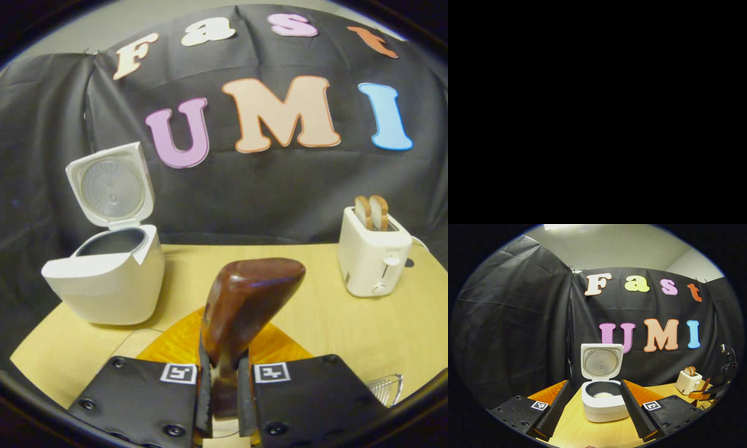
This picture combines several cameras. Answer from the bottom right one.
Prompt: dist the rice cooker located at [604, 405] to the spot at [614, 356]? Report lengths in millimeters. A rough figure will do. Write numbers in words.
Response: Two hundred ninety-seven millimetres.

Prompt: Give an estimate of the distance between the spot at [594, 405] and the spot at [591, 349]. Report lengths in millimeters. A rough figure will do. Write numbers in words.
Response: Three hundred nine millimetres.

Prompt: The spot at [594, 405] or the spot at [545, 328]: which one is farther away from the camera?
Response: The spot at [545, 328].

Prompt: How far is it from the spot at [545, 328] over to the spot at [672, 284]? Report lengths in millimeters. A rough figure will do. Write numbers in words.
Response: One thousand three hundred thirty-nine millimetres.

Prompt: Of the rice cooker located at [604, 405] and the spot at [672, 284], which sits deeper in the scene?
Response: The spot at [672, 284].

